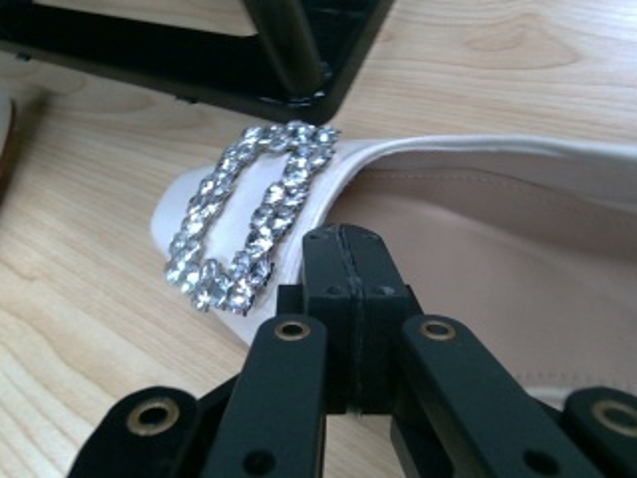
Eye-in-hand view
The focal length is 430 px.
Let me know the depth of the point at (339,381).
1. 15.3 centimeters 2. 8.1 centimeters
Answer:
2
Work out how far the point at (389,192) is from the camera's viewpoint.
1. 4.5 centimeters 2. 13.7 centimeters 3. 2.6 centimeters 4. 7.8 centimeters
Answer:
2
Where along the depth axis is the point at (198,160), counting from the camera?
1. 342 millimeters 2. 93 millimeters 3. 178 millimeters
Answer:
3
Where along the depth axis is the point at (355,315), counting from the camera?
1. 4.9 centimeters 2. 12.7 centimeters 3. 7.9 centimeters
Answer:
3
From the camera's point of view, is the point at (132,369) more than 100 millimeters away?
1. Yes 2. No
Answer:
1
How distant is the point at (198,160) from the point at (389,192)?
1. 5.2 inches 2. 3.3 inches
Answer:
2
